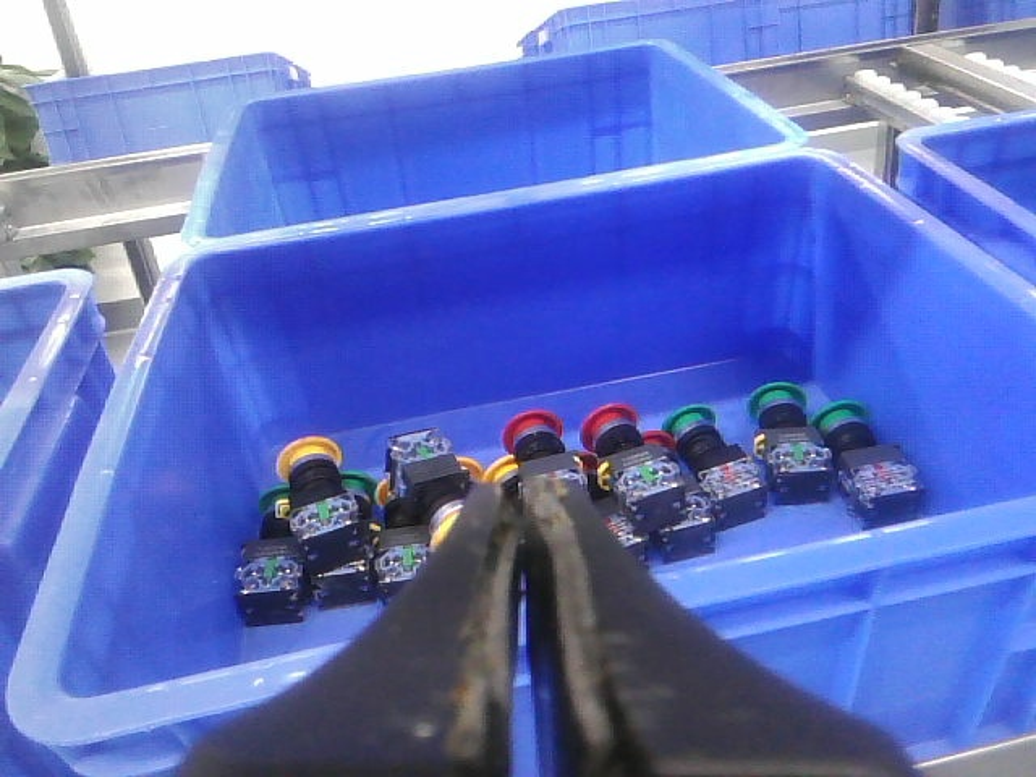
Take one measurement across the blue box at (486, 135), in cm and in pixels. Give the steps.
True size ≈ 43.2 cm
Edges: (201, 175), (756, 98)
Size in the image = √((756 - 201)² + (175 - 98)²) = 560 px
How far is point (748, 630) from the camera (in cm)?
27.0
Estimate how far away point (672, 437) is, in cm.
50.8
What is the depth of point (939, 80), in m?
1.13
